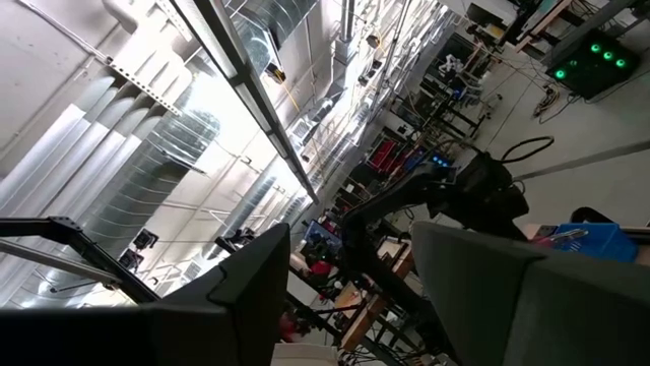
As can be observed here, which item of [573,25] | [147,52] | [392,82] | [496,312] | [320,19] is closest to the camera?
[496,312]

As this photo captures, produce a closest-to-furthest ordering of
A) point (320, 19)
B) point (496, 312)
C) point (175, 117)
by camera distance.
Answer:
point (496, 312), point (175, 117), point (320, 19)

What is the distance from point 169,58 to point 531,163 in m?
3.43

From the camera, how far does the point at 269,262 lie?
0.08 metres

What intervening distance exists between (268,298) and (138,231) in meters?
3.22

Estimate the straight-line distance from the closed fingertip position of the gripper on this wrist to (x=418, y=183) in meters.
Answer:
0.55

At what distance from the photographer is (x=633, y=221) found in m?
1.79

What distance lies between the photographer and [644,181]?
1.90m

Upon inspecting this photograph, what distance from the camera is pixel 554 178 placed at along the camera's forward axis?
280.4cm

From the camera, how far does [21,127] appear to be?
2.01m

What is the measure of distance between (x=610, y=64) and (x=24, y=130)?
4.42 meters

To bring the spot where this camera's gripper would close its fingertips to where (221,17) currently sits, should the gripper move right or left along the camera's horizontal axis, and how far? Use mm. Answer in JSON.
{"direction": "left", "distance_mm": 510}

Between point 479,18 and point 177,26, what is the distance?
3417 mm

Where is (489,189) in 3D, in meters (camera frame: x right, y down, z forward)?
(0.297, 0.016, 0.589)

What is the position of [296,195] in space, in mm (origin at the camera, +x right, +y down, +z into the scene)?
(-455, 246, 5496)

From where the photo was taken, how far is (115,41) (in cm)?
216.3

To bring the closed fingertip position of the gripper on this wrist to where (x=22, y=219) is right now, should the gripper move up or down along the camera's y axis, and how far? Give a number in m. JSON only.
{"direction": "down", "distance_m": 0.070}

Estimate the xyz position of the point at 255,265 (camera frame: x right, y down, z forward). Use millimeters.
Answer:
(-16, 19, 75)

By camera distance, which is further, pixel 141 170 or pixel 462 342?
pixel 141 170

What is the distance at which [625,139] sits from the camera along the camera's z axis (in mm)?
2289

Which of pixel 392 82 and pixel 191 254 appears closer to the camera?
pixel 191 254

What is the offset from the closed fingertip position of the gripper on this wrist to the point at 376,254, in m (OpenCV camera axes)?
(0.114, 0.155, 0.667)

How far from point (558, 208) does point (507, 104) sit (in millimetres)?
3442

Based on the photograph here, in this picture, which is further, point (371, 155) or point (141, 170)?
point (371, 155)

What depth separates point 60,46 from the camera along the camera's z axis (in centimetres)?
195.1

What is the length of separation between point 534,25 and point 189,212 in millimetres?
4349

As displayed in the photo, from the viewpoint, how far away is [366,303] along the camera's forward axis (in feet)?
6.79
